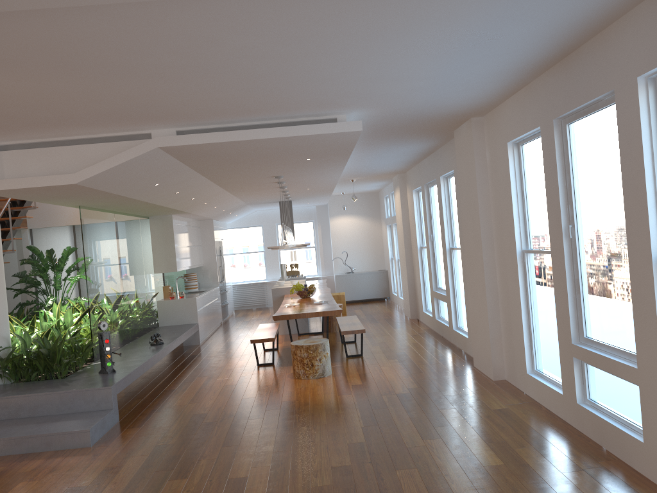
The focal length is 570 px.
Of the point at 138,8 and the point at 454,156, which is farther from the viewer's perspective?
the point at 454,156

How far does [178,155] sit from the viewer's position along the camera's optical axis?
544 centimetres

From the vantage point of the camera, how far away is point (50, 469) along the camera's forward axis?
14.5 feet

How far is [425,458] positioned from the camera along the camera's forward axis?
3.99 meters

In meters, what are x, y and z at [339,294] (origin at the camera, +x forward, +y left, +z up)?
(12.41, -0.24, -1.04)

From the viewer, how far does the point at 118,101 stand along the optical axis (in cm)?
407

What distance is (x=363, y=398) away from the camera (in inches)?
221

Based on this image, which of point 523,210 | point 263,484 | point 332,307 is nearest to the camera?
point 263,484

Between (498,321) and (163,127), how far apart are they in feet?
12.4

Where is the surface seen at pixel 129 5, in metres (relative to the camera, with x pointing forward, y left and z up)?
(2.55, 0.89, 1.08)

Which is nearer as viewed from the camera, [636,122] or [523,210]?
[636,122]

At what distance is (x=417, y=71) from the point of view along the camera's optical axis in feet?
13.1

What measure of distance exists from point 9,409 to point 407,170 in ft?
23.2

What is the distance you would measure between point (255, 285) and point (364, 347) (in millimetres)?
7116

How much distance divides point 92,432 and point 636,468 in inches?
165

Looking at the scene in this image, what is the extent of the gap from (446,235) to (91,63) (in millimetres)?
5593

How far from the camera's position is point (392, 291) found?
13.6 m

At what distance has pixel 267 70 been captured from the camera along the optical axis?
12.0 feet

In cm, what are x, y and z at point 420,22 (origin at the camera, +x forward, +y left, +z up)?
(307, -50, 121)

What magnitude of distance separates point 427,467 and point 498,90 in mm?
3032

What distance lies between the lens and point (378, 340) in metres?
8.69

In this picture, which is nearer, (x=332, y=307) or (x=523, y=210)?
(x=523, y=210)

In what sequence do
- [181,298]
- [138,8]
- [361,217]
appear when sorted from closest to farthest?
[138,8] → [181,298] → [361,217]
